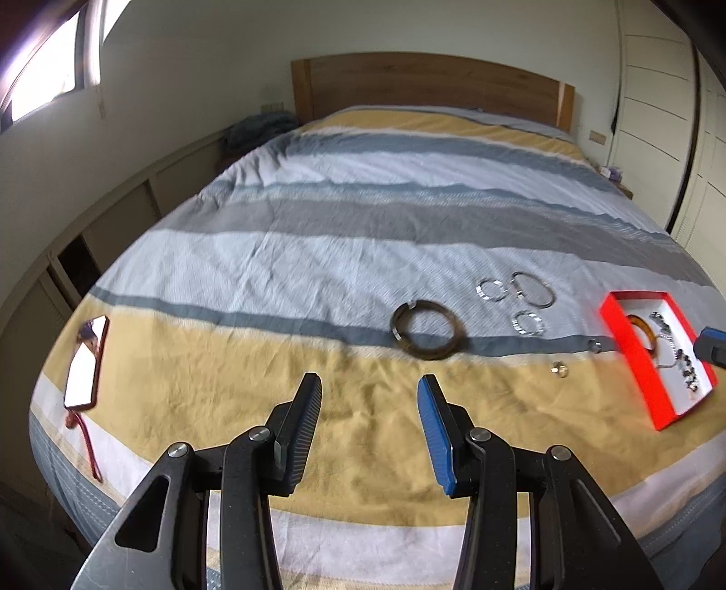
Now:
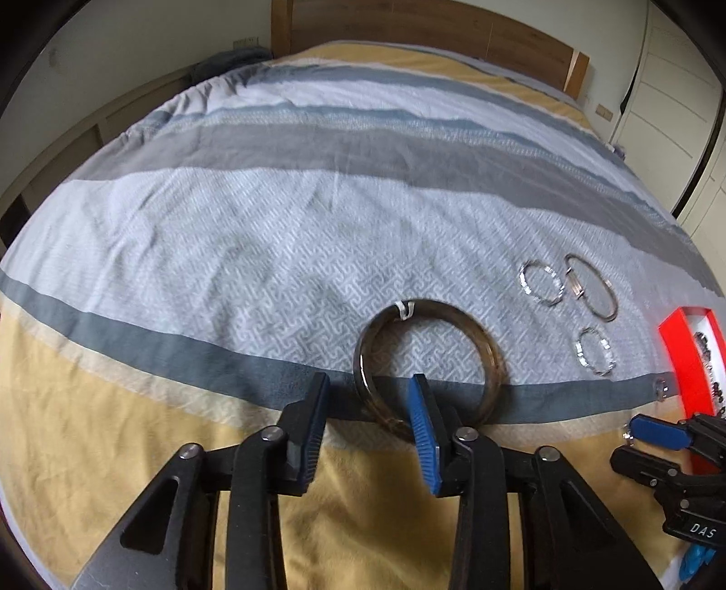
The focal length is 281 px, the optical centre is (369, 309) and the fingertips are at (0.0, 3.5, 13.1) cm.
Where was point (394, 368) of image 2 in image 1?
[407, 329]
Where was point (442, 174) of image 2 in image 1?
[437, 233]
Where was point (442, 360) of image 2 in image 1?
[431, 325]
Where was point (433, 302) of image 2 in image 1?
[426, 301]
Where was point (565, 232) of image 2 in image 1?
[518, 258]
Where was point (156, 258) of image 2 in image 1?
[278, 286]
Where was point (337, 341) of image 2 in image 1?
[382, 319]
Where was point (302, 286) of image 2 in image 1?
[363, 297]
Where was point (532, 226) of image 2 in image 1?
[490, 259]
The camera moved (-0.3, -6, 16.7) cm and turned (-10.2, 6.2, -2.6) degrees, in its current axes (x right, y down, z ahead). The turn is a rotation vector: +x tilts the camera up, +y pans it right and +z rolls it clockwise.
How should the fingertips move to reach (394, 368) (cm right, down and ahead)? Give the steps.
In image 1: (407, 329)
Lens distortion: small
With the camera's turn undone = (407, 329) rotated by (10.2, -6.2, 2.6) degrees = (377, 280)
Shift in y = 280 - 368 = -88 px
Pixels from centre = 280 - 309 = -29 px
Depth = (focal length * move down - pixels from centre * move ahead) / shift = (281 * (-6) - (-29) * 16.7) / (-88) = (-1686 - (-484.3)) / (-88) = -1201.7 / (-88) = 13.7 cm
Right of the camera = (x - centre x) * depth / focal length = (394 - 369) * 13.7 / 281 = 1.2 cm
Down from the camera = (y - centre y) * depth / focal length = (368 - 309) * 13.7 / 281 = 2.9 cm
From the fingertips = (right, down, depth) - fingertips = (1.2, 2.9, 13.7) - (0.0, 3.5, 13.1) = (1.2, -0.6, 0.6) cm
Between the fingers? maybe
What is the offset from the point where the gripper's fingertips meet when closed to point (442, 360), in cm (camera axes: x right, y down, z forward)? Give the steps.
In image 1: (431, 325)
Lens distortion: small
With the camera's turn undone = (431, 325) rotated by (10.2, -6.2, 2.6) degrees = (400, 277)
Shift in y = 277 - 360 = -83 px
Pixels from centre = 277 - 309 = -32 px
Depth = (focal length * move down - pixels from centre * move ahead) / shift = (281 * (-6) - (-32) * 16.7) / (-83) = (-1686 - (-534.4)) / (-83) = -1151.6 / (-83) = 13.9 cm
Right of the camera = (x - centre x) * depth / focal length = (442 - 369) * 13.9 / 281 = 3.6 cm
Down from the camera = (y - centre y) * depth / focal length = (360 - 309) * 13.9 / 281 = 2.5 cm
From the fingertips = (right, down, depth) - fingertips = (3.6, 2.5, 13.9) - (0.0, 3.5, 13.1) = (3.6, -1.0, 0.8) cm
Between the fingers? maybe
